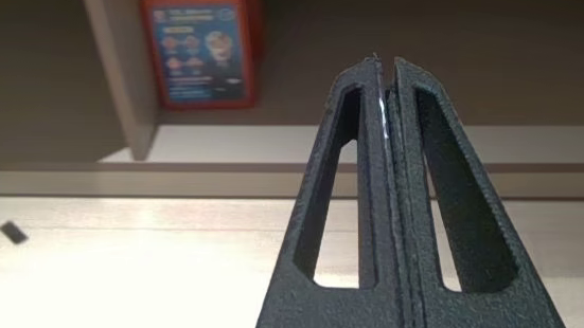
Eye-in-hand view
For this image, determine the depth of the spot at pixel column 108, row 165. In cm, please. It's about 94.6cm away.
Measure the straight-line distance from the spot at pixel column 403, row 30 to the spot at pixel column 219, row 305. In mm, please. The distance is about 530mm.
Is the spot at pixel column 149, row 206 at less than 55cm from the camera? nope
